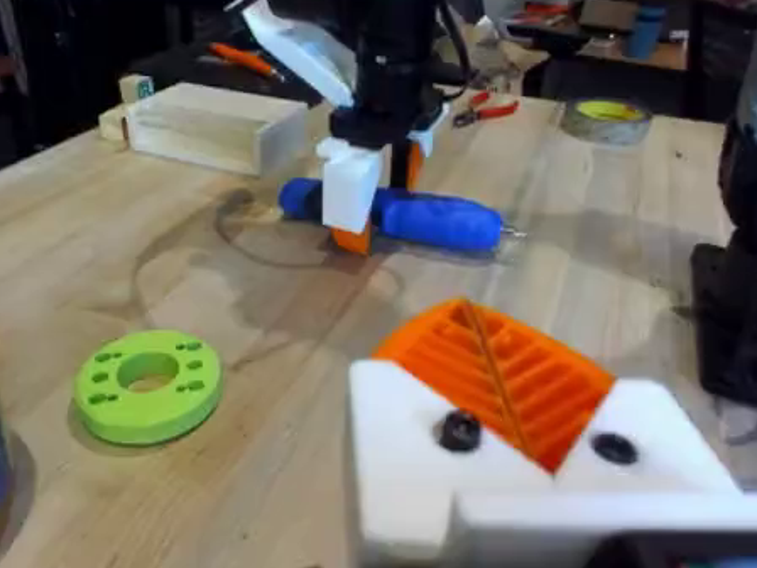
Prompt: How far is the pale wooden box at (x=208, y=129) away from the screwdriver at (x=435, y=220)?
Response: 0.306 metres

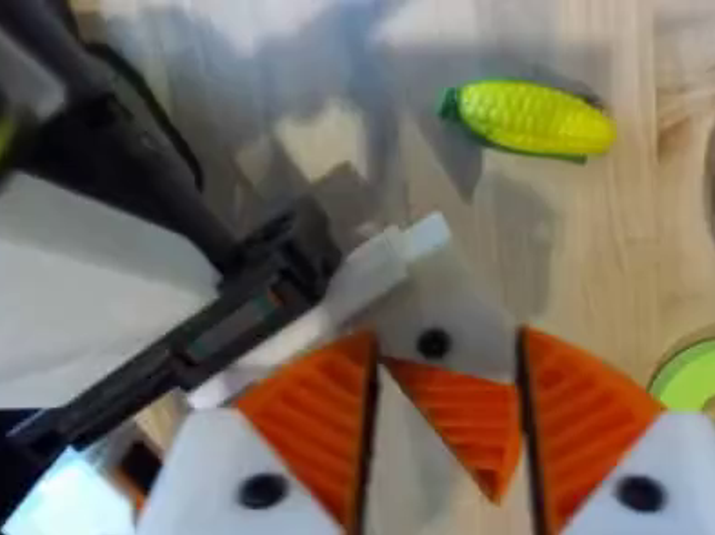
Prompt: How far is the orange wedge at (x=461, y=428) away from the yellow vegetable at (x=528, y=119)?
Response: 0.175 metres

